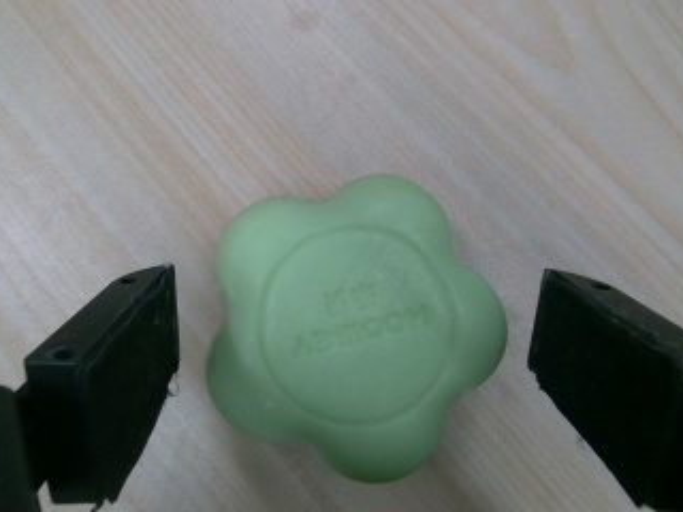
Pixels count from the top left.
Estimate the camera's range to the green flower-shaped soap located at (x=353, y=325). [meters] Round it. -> approx. 0.09 meters
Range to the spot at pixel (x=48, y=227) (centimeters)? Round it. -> approx. 12 centimeters
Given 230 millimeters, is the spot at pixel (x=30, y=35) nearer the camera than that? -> yes
